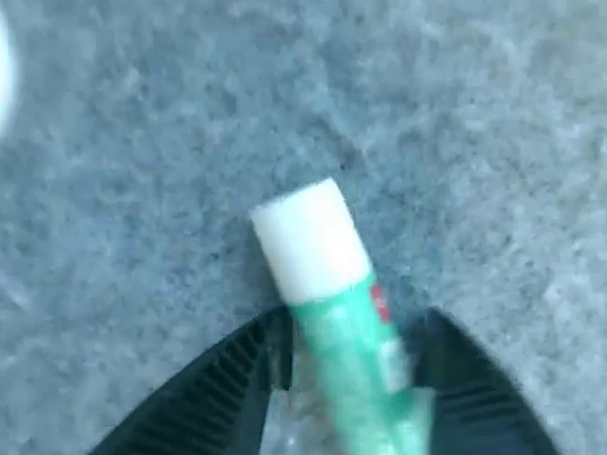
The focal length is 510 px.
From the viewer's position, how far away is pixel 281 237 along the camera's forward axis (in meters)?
0.11

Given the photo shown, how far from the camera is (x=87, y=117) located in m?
0.12

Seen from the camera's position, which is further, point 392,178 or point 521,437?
point 392,178

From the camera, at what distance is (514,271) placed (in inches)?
4.85

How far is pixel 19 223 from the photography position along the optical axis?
0.12m

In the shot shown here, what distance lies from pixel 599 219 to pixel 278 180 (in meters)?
0.08

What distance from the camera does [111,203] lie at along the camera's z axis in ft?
0.39

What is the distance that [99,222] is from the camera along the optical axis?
0.386 feet

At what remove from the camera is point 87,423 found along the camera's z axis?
12.0 cm

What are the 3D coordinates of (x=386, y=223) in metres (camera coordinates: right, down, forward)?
(0.020, -0.001, 0.121)

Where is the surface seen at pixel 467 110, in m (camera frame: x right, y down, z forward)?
(0.039, -0.028, 0.120)

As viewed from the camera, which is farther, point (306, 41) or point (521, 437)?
point (306, 41)

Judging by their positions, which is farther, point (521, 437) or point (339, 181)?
point (339, 181)

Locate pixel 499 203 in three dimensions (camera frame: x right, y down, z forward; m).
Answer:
(0.048, -0.006, 0.122)

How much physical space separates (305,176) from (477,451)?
6.7 cm

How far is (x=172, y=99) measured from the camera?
11.7 centimetres

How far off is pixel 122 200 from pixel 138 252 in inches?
0.48

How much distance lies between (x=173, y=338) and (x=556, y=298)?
3.67 inches

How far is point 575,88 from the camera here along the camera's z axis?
12.2 centimetres

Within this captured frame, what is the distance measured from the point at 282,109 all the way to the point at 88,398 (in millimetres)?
80

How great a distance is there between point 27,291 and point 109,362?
24 millimetres
